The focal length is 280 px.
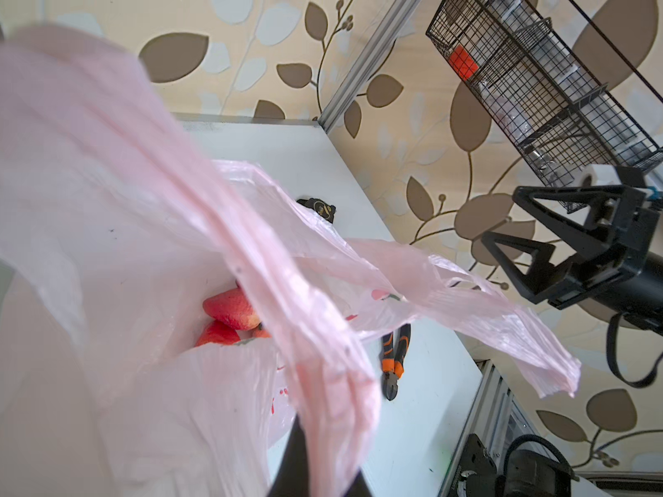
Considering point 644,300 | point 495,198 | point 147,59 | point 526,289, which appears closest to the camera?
point 644,300

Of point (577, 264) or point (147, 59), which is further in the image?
point (147, 59)

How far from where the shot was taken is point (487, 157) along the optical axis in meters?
0.593

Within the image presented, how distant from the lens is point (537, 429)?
0.672m

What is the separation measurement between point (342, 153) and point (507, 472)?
722 mm

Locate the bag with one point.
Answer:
(97, 172)

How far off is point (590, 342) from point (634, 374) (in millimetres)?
77

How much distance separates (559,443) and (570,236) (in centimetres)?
67.2

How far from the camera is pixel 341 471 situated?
6.2cm

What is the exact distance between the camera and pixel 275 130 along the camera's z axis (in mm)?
617

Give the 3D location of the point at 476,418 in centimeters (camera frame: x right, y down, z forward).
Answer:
(28.7, 31.5, 56.1)

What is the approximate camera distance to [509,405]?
0.650m

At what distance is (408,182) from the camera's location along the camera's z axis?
27.96 inches

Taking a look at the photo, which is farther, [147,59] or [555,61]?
[555,61]

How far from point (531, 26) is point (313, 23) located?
1.223 ft

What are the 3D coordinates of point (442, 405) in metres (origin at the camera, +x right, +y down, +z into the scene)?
(0.205, 0.273, 0.523)

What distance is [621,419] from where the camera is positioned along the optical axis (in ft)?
1.862

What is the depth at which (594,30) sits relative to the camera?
44.8 centimetres
